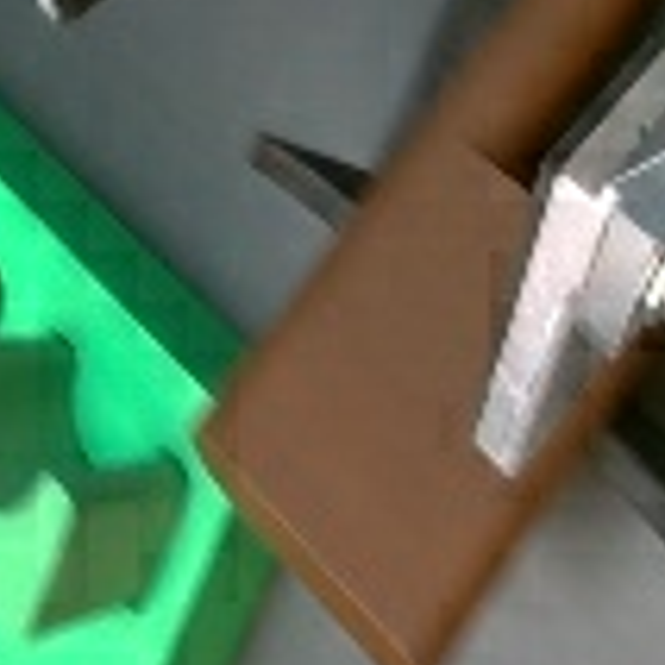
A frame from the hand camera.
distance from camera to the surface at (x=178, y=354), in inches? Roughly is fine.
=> ~11 inches
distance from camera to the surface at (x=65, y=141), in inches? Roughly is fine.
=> ~14 inches
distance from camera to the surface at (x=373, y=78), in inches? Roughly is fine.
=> ~12 inches
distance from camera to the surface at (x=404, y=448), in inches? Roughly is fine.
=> ~8 inches
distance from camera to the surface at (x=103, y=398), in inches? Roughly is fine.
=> ~11 inches
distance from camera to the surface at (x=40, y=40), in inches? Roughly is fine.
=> ~14 inches
